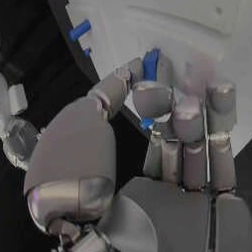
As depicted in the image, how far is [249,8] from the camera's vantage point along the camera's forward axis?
44mm

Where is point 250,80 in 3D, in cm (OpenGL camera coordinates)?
(9.1, 2.3, -7.1)

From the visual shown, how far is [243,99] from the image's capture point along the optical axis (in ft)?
0.277

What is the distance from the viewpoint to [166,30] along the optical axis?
10.2cm

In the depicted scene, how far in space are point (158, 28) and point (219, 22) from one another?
0.194ft

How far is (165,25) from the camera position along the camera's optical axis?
0.100 meters

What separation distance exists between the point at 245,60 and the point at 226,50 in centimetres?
1.5

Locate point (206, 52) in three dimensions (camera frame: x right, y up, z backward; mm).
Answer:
(60, 43, -83)

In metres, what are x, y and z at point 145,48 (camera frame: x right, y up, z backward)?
(0.021, 0.068, -0.139)

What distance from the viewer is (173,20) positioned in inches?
3.58

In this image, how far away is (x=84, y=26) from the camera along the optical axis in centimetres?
19.2

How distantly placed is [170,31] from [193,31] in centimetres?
2.2

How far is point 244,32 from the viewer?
5.5 cm

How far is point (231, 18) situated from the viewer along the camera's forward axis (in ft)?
0.171

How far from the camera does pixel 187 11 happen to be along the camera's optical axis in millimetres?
73
